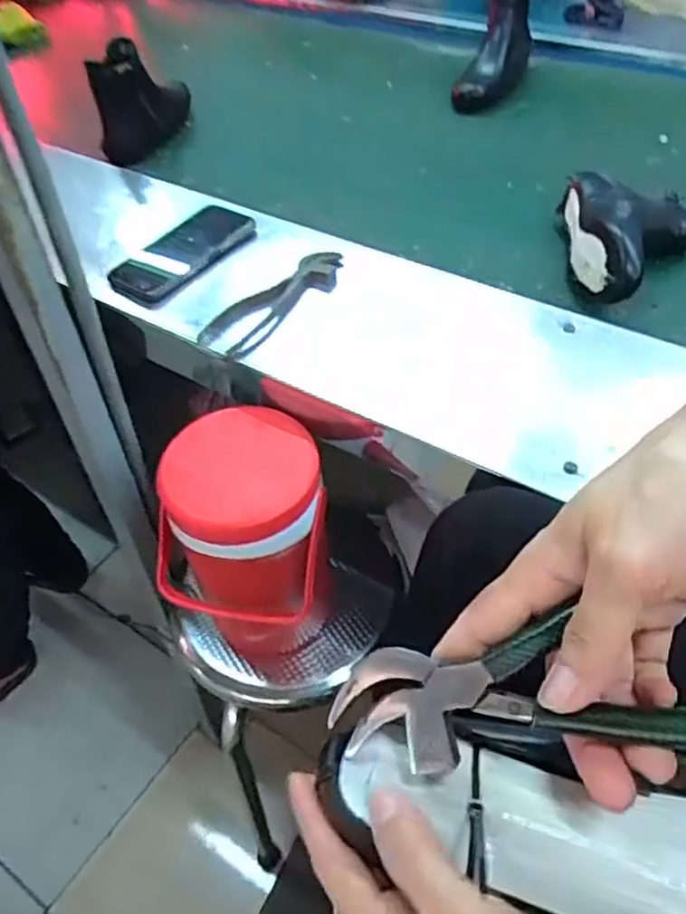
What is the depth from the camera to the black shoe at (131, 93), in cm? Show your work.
Opposite edges: (86, 60), (159, 149)
Real size parallel to the image plane ≈ 16.9 cm
Size in pixels = sqrt((159 - 86)^2 + (149 - 60)^2) = 115 px
Focal length ≈ 680 px
Distance = focal length * real size / size in pixels = 680 * 16.9 / 115 = 99.9 cm
